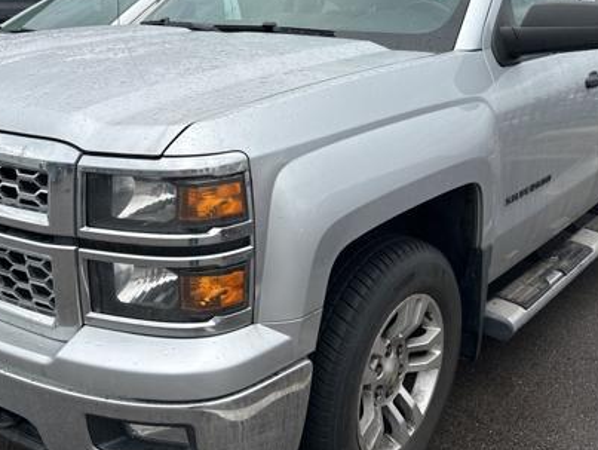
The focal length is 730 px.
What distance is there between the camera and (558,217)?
10.8 ft

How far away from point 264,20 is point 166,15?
609mm

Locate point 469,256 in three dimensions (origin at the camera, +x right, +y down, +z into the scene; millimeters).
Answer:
(594, 107, 2567)

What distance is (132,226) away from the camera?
1648 millimetres

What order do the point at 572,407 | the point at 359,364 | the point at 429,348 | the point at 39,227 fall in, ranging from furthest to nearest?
1. the point at 572,407
2. the point at 429,348
3. the point at 359,364
4. the point at 39,227

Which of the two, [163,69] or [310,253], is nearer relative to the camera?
[310,253]

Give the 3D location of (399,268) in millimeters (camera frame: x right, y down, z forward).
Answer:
(292, 124, 2136)

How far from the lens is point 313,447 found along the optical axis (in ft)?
6.69

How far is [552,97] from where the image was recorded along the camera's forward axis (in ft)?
9.46

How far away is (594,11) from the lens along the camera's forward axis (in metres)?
2.52

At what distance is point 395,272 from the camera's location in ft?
6.95

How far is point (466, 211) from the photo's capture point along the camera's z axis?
251 centimetres

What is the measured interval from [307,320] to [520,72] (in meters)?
1.43

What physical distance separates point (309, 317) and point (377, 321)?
1.06 ft

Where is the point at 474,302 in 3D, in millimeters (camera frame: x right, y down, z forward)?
(626, 274, 2646)

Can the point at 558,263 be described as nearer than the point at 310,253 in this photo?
No

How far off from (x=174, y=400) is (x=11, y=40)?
5.41ft

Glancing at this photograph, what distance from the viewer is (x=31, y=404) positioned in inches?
70.6

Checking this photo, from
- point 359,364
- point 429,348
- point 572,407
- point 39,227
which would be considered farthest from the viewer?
point 572,407

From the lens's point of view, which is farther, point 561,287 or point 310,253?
point 561,287

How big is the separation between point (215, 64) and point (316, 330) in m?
0.87

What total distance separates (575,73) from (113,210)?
224cm

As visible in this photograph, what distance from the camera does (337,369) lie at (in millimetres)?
1970
